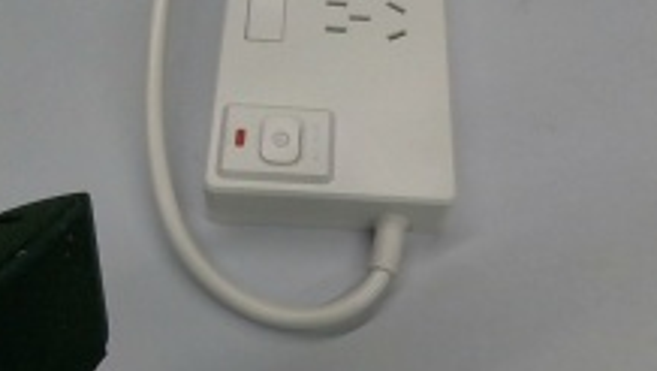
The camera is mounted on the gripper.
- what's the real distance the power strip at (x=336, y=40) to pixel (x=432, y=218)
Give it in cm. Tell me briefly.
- A string stretched from the power strip at (x=336, y=40) to pixel (x=432, y=218) would measure 8 cm.
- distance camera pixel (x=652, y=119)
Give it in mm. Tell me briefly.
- The camera sees pixel (x=652, y=119) at a depth of 268 mm.
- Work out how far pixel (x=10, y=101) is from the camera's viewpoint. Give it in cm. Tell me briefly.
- The distance between the lens and pixel (x=10, y=101) is 26 cm.
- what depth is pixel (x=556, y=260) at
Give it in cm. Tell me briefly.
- Along the camera's viewing axis, pixel (x=556, y=260) is 24 cm out.
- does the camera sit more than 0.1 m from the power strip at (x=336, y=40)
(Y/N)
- Y
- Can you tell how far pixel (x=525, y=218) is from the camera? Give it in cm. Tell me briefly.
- From the lens, pixel (x=525, y=218) is about 24 cm away.
